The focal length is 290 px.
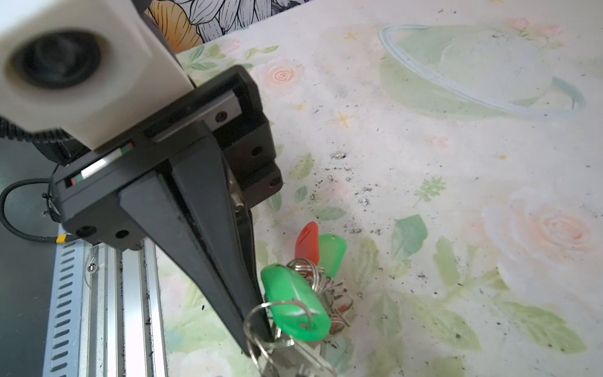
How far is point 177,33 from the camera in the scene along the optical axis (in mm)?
584

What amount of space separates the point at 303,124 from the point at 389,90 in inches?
4.88

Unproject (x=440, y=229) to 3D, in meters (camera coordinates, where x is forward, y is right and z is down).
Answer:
(0.303, 0.133, 0.040)

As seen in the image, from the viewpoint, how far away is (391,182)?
0.341m

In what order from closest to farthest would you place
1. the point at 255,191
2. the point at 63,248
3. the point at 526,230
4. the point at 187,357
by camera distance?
1. the point at 255,191
2. the point at 187,357
3. the point at 526,230
4. the point at 63,248

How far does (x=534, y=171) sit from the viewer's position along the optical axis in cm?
33.7

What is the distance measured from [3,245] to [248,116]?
43.5cm

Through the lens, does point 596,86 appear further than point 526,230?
Yes

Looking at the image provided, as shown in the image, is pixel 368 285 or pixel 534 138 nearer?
pixel 368 285

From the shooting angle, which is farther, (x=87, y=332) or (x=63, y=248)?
(x=63, y=248)

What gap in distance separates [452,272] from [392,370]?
10.1cm

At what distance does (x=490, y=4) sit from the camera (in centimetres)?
52.4

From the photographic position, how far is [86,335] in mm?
255

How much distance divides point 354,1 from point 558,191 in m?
0.441

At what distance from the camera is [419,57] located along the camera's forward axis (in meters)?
0.466

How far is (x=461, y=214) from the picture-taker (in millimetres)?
312

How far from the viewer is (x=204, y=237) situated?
0.106 m

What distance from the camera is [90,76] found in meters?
0.065

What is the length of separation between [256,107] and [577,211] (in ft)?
1.064

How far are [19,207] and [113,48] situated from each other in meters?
0.484

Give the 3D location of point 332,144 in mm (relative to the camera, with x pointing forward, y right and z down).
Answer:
(383, 35, -50)

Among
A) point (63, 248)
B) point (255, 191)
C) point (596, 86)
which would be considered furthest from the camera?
point (596, 86)

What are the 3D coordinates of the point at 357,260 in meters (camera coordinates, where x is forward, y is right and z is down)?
(0.288, 0.052, 0.068)
